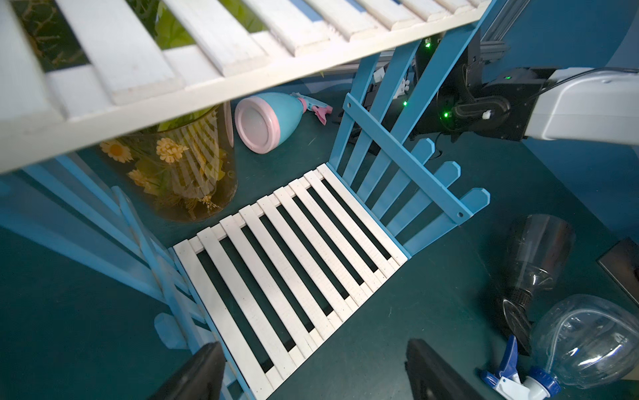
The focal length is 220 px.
Query: In the image from the wrist camera, what shift lines the gripper up on the amber vase near (179, 173), in mm? A rough figure will do. Tell me briefly.
Result: I'd say 147 mm to the left and 10 mm up.
